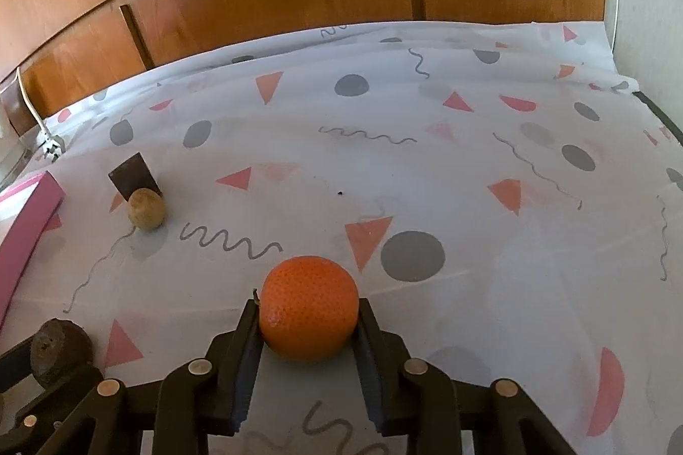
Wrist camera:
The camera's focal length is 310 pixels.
Q: Which way must the dark fruit near 60,347 move to reach the orange near 307,296, left or right?
A: right
Q: In this gripper camera view, is the orange near 307,296 too wide to fit between fingers that open to 6 cm?
A: no
